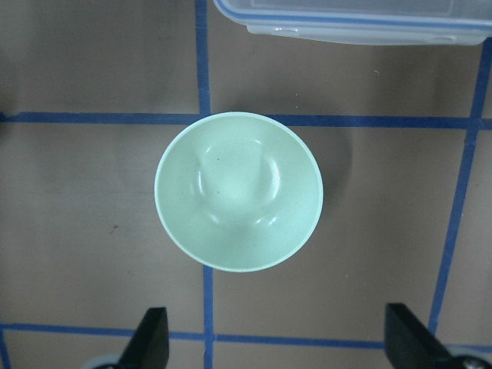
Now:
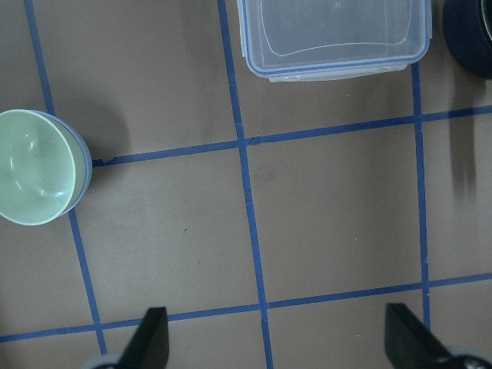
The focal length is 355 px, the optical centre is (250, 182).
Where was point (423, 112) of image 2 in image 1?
[484, 115]
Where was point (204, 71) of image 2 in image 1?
[160, 0]
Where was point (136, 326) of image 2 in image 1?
[45, 333]
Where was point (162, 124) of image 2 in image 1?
[91, 74]
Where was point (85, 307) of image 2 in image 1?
out of view
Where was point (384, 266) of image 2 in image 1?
[379, 316]
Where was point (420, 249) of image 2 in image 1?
[433, 303]
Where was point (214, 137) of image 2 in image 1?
[166, 104]
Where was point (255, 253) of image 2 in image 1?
[206, 272]
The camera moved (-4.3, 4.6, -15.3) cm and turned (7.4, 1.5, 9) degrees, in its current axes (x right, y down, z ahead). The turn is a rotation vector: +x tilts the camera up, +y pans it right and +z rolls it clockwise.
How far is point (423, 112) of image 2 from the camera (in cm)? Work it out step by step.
In image 1: (484, 115)
Lens distortion: small
Without the rotation = (484, 115) rotated by (-7.4, -1.5, -9) degrees = (457, 129)
Parallax in x = 457 - 423 = 34 px
Pixels from centre = 457 - 250 = 207 px
Depth = (focal length × move right - pixels from centre × move ahead) / parallax = (355 × (-4.3) - 207 × (-15.3)) / 34 = (-1526.5 - (-3167.1)) / 34 = 1640.6 / 34 = 48.3 cm
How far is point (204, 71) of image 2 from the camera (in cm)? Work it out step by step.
In image 1: (160, 0)
Lens distortion: small
Without the rotation = (160, 0) rotated by (-7.4, -1.5, -9) degrees = (132, 69)
Parallax in x = 132 - 204 = -72 px
Pixels from centre = 132 - 250 = -118 px
Depth = (focal length × move right - pixels from centre × move ahead) / parallax = (355 × (-4.3) - (-118) × (-15.3)) / (-72) = (-1526.5 - 1805.4) / (-72) = -3331.9 / (-72) = 46.3 cm
